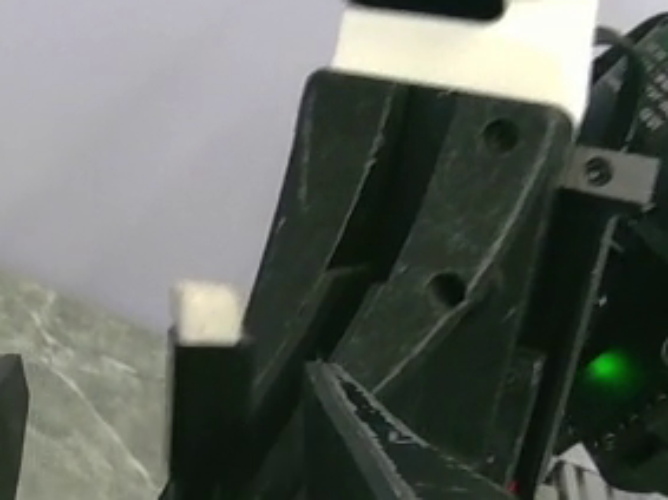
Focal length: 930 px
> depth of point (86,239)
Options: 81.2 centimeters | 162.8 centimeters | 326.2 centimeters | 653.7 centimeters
81.2 centimeters
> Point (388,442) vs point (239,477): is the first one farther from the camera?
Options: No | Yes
No
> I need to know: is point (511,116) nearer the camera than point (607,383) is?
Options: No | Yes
Yes
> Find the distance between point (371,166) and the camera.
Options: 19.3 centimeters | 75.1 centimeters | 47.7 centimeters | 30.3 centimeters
19.3 centimeters
